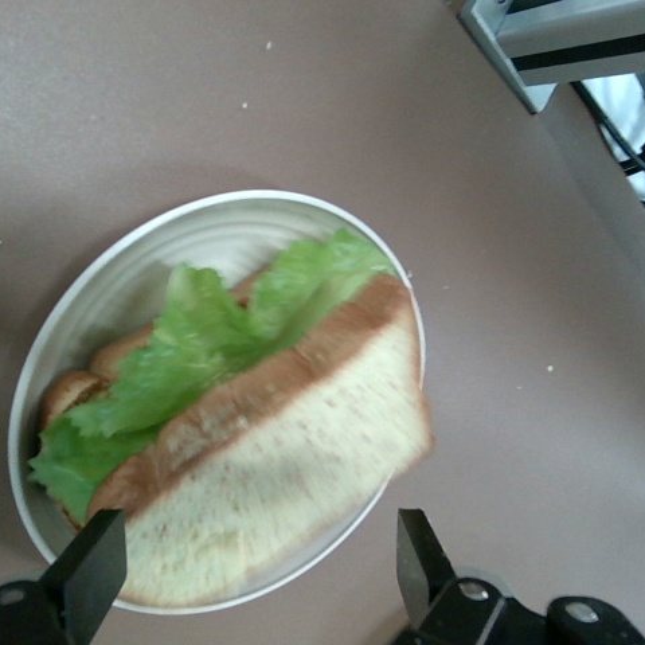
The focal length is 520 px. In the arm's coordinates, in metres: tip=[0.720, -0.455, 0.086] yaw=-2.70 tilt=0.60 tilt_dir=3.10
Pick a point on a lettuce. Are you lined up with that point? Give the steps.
Lettuce: pixel (207, 339)
Spot straight below the gripper: (232, 487)
Gap right in the image ≈ 0.006 m, after correcting for the viewing angle (in raw pixels, the point is left of the landing spot)
Gap up in the image ≈ 0.045 m
Image right, in the arm's axes = (cos(yaw), sin(yaw)) = (cos(-2.70), sin(-2.70)) = (-0.904, -0.427)
Image up, in the arm's axes = (-sin(yaw), cos(yaw)) = (0.427, -0.904)
Move = gap right · image right + gap up · image up = 0.006 · (-0.904, -0.427) + 0.045 · (0.427, -0.904) = (0.014, -0.043) m
Goal = tip + move = (0.720, -0.455) + (0.014, -0.043) = (0.734, -0.498) m
Length of the move = √(0.014² + (-0.043)²) = 0.045 m
Lined up (within 0.02 m)? 0.045 ≥ 0.02, so no
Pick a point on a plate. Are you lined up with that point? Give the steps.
Plate: pixel (231, 234)
Spot straight below the gripper: (232, 487)
Gap right in the image ≈ 0.034 m
Gap up in the image ≈ 0.076 m
Image right, in the arm's axes = (cos(yaw), sin(yaw)) = (cos(-2.70), sin(-2.70)) = (-0.904, -0.427)
Image up, in the arm's axes = (-sin(yaw), cos(yaw)) = (0.427, -0.904)
Move = gap right · image right + gap up · image up = 0.034 · (-0.904, -0.427) + 0.076 · (0.427, -0.904) = (0.002, -0.083) m
Goal = tip + move = (0.720, -0.455) + (0.002, -0.083) = (0.722, -0.538) m
Length of the move = √(0.002² + (-0.083)²) = 0.083 m
Lined up (within 0.02 m)? 0.083 ≥ 0.02, so no
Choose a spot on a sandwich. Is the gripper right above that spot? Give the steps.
Sandwich: pixel (258, 410)
Spot straight below the gripper: (232, 487)
Gap right in the image ≈ 0.012 m
Gap up in the image ≈ 0.026 m
Image right, in the arm's axes = (cos(yaw), sin(yaw)) = (cos(-2.70), sin(-2.70)) = (-0.904, -0.427)
Image up, in the arm's axes = (-sin(yaw), cos(yaw)) = (0.427, -0.904)
Move = gap right · image right + gap up · image up = 0.012 · (-0.904, -0.427) + 0.026 · (0.427, -0.904) = (0.000, -0.029) m
Goal = tip + move = (0.720, -0.455) + (0.000, -0.029) = (0.720, -0.484) m
Length of the move = √(0.000² + (-0.029)²) = 0.029 m
Lined up (within 0.02 m)? 0.029 ≥ 0.02, so no
